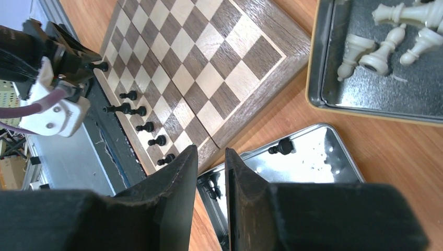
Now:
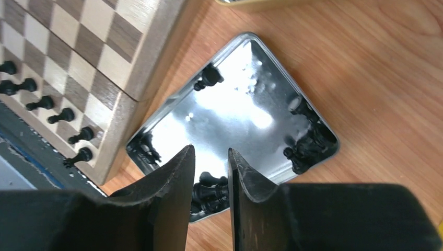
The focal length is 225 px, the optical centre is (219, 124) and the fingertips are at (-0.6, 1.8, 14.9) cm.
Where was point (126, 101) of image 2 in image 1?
[211, 146]
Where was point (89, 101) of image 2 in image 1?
[181, 136]
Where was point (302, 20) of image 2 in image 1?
[377, 124]
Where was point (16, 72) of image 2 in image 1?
[135, 99]
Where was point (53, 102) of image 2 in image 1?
[153, 128]
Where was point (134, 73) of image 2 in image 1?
[224, 127]
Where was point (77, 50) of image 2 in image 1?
[186, 98]
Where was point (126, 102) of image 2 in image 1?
[210, 146]
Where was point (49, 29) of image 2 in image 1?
[171, 79]
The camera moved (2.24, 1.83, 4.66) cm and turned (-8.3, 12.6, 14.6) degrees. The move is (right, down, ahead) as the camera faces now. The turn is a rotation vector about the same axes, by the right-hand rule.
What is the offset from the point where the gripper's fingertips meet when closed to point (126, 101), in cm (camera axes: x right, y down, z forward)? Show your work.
Same point in image 1: (211, 146)
Lens distortion: small
With the camera's turn undone = (211, 146) rotated by (8.3, -12.6, -14.6) degrees = (163, 121)
Disparity in x = 163 - 126 = 37 px
Pixels from centre = 163 - 219 = -56 px
Depth = (focal length * move right - pixels from centre * move ahead) / disparity = (225 * 2.24 - (-56) * 4.66) / 37 = (504 - (-260.96)) / 37 = 764.96 / 37 = 20.7 cm
Right of the camera = (x - centre x) * depth / focal length = (126 - 219) * 20.7 / 225 = -8.6 cm
Down from the camera = (y - centre y) * depth / focal length = (101 - 124) * 20.7 / 225 = -2.1 cm
Offset = (right, down, depth) - fingertips = (-8.6, -2.1, 20.7) - (-0.6, 1.8, 14.9) = (-8.0, -3.9, 5.8) cm
Between the fingers? no
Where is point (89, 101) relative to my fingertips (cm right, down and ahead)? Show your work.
Same point in image 1: (181, 136)
Lens distortion: small
With the camera's turn undone = (181, 136) rotated by (8.3, -12.6, -14.6) degrees = (128, 120)
Disparity in x = 128 - 89 = 39 px
Pixels from centre = 128 - 219 = -91 px
Depth = (focal length * move right - pixels from centre * move ahead) / disparity = (225 * 2.24 - (-91) * 4.66) / 39 = (504 - (-424.06)) / 39 = 928.06 / 39 = 23.8 cm
Right of the camera: about -13.9 cm
Down from the camera: about -2.5 cm
Offset = (right, down, depth) - fingertips = (-13.9, -2.5, 23.8) - (-0.6, 1.8, 14.9) = (-13.3, -4.3, 8.9) cm
Between the fingers? no
